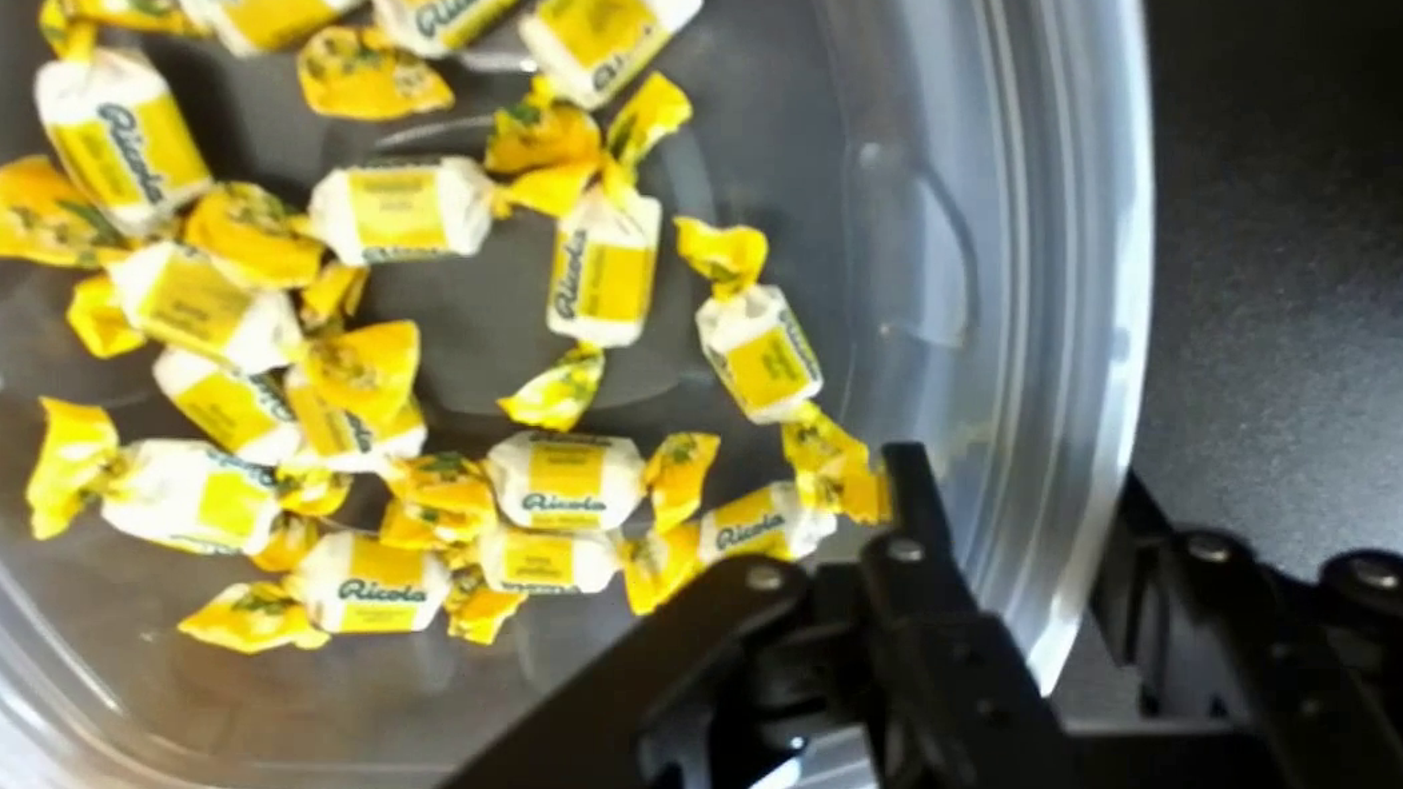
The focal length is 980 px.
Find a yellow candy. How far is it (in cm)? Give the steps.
Location: (248, 621)
Endpoints: (253, 584), (253, 653)
Size in the image = 653 - 584 = 69 px
True size ≈ 1.2 cm
Depth = focal length * true size / size in the image = 980 * 1.2 / 69 = 17.0 cm
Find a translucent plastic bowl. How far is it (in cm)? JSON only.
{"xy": [913, 74], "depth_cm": 14.7}
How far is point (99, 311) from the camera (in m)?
0.139
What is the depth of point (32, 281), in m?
0.143
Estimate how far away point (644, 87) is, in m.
0.145
